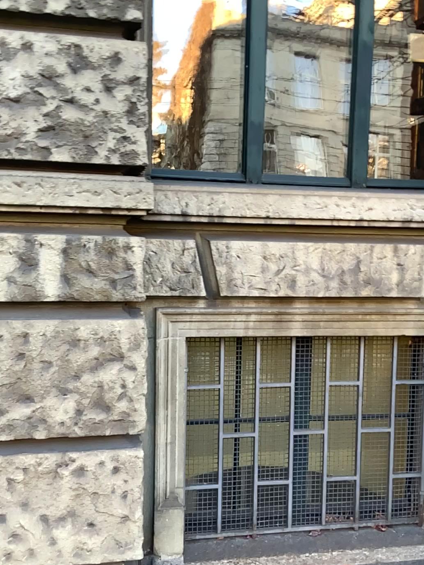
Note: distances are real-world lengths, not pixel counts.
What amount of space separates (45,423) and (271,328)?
42.7 inches

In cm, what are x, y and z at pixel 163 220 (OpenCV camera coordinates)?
(-20, -25, 268)

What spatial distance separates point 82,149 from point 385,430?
1983 mm

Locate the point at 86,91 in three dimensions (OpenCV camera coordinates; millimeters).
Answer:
(-452, -689, 2388)

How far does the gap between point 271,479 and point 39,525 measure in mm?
1166

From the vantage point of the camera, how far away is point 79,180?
7.92 feet

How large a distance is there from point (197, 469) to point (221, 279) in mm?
947

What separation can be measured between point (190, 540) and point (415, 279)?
1629 mm

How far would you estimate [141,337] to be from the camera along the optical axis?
261 cm

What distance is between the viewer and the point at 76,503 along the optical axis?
2494mm

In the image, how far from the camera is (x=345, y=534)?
10.5 ft

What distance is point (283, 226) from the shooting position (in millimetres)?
2881

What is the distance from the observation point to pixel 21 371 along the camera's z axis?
242cm

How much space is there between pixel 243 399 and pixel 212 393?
6.0 inches

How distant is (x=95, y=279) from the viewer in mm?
2464

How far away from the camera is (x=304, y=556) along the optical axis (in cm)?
305

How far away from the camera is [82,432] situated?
2486mm

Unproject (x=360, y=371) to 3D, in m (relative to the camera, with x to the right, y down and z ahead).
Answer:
(0.73, 0.44, 3.19)
